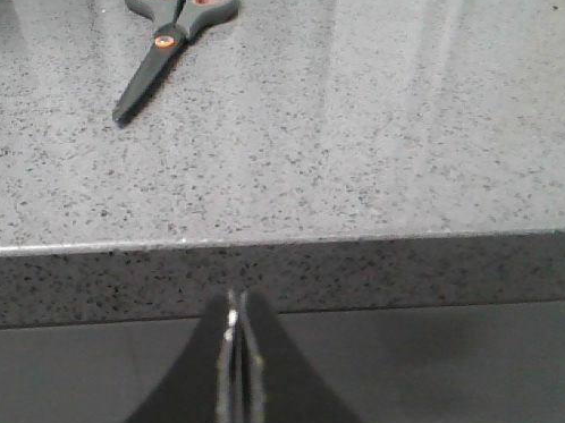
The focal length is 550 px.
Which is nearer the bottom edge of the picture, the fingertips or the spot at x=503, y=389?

the spot at x=503, y=389

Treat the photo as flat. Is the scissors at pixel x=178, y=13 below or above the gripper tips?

above

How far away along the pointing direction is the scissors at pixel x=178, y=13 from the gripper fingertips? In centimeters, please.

27.3

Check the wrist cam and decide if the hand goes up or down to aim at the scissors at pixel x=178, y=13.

up

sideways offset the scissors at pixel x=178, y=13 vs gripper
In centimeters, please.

3.4 to the left

